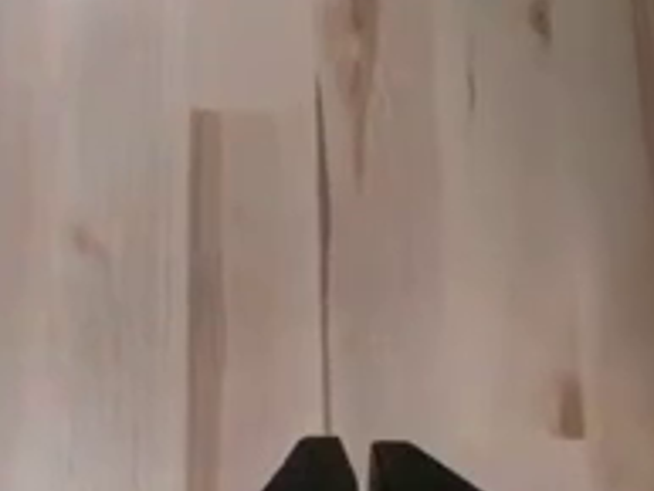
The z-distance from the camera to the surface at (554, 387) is 37.0 cm.
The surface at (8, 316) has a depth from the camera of 34.4 cm.
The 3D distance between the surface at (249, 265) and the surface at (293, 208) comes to 2.5 cm.
